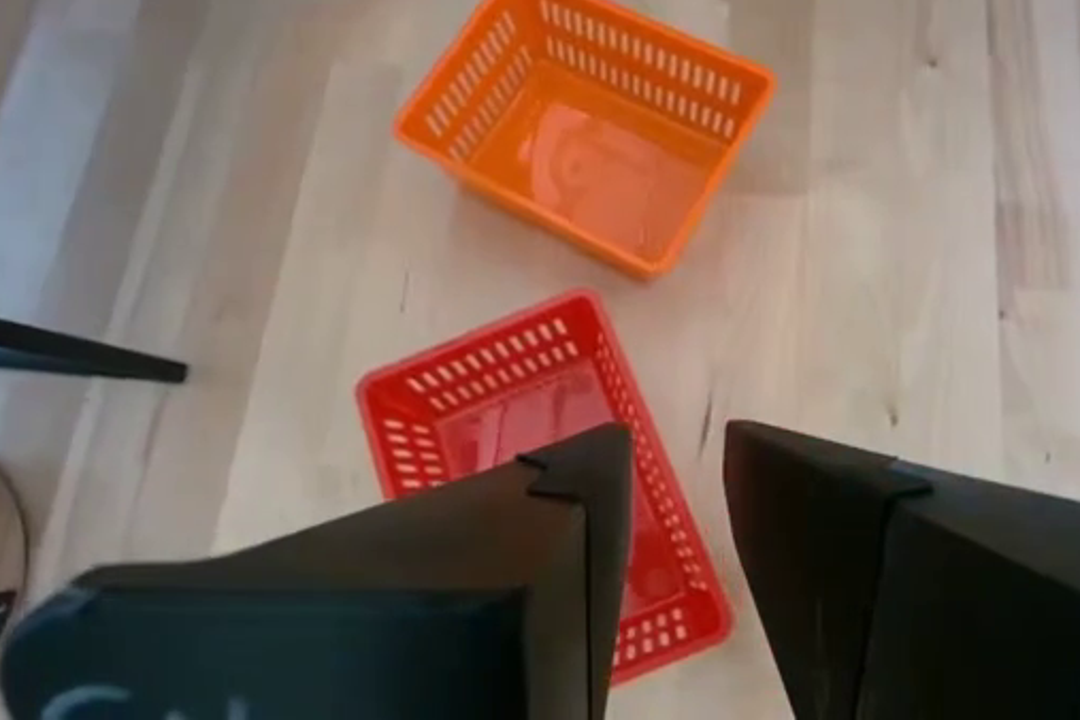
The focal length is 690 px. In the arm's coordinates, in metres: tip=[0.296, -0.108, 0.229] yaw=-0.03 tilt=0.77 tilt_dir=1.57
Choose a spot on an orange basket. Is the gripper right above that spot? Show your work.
Orange basket: at (582, 111)
Where the gripper would land: (647, 586)
Offset right in the image ~ -0.031 m
Offset up in the image ~ 0.254 m
Image right, in the arm's axes = (cos(yaw), sin(yaw)) = (cos(-0.03), sin(-0.03)) = (1.000, -0.030)
Image up, in the arm's axes = (-sin(yaw), cos(yaw)) = (0.030, 1.000)
Move = offset right * image right + offset up * image up = -0.031 * (1.000, -0.030) + 0.254 * (0.030, 1.000) = (-0.023, 0.255) m
New position = tip + move = (0.296, -0.108) + (-0.023, 0.255) = (0.273, 0.147) m
Distance to move = sqrt((-0.023)**2 + 0.255**2) = 0.256 m
Lined up (within 0.02 m)? 0.256 >= 0.02, so no
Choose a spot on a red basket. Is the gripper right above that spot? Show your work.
Red basket: at (525, 382)
Where the gripper would land: (647, 586)
Offset right in the image ~ -0.059 m
Offset up in the image ~ 0.097 m
Image right, in the arm's axes = (cos(yaw), sin(yaw)) = (cos(-0.03), sin(-0.03)) = (1.000, -0.030)
Image up, in the arm's axes = (-sin(yaw), cos(yaw)) = (0.030, 1.000)
Move = offset right * image right + offset up * image up = -0.059 * (1.000, -0.030) + 0.097 * (0.030, 1.000) = (-0.056, 0.099) m
New position = tip + move = (0.296, -0.108) + (-0.056, 0.099) = (0.240, -0.009) m
Distance to move = sqrt((-0.056)**2 + 0.099**2) = 0.114 m
Lined up (within 0.02 m)? 0.114 >= 0.02, so no
